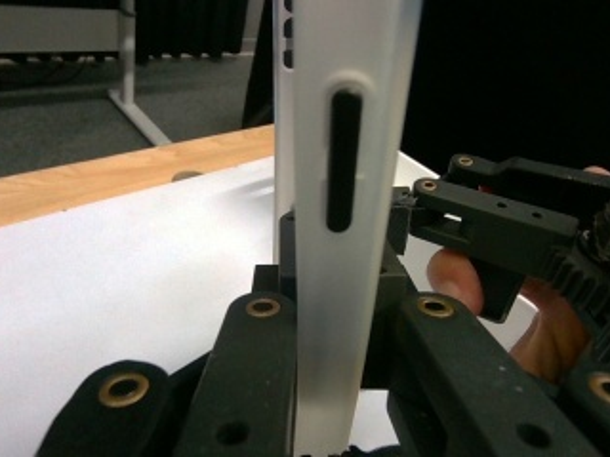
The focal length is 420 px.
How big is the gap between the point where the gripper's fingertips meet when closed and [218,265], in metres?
0.269

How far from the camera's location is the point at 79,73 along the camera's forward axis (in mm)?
1934

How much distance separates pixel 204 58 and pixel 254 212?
2388 mm

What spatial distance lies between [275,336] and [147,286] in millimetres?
290

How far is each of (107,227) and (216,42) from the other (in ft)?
7.840

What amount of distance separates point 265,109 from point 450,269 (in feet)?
5.128

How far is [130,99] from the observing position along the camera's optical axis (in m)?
1.762

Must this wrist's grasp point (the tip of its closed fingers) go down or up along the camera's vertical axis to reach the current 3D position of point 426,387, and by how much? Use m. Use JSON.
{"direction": "down", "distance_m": 0.017}

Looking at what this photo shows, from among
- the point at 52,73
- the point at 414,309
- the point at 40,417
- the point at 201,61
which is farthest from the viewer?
the point at 201,61

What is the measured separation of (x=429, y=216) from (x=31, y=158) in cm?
160.7

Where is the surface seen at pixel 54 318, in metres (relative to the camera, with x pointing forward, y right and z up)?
(0.285, -0.178, -0.064)

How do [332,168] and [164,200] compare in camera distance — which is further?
[164,200]

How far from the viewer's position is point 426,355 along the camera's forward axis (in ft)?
0.215

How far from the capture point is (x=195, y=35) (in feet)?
7.645

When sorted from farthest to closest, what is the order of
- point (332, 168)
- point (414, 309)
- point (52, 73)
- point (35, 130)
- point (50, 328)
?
point (52, 73), point (35, 130), point (50, 328), point (414, 309), point (332, 168)

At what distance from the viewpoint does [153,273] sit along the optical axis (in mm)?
341

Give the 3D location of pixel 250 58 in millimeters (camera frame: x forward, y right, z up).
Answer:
(2750, -364, 1141)

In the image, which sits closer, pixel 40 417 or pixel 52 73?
pixel 40 417

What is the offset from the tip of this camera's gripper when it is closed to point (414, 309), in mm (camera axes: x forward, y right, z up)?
(-38, 16, -7)

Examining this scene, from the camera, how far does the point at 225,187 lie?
1.515ft

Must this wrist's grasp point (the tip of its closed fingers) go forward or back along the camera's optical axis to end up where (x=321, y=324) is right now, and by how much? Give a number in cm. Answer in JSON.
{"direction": "back", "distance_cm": 4.3}

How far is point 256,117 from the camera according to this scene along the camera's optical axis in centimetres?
163.9

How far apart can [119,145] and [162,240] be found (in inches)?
55.01

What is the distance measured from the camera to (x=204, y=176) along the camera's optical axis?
1.538 ft

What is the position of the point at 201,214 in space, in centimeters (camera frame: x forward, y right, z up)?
(41.6, -10.6, 1.5)

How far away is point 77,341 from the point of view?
0.911 feet

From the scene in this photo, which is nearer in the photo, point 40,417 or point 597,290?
point 597,290
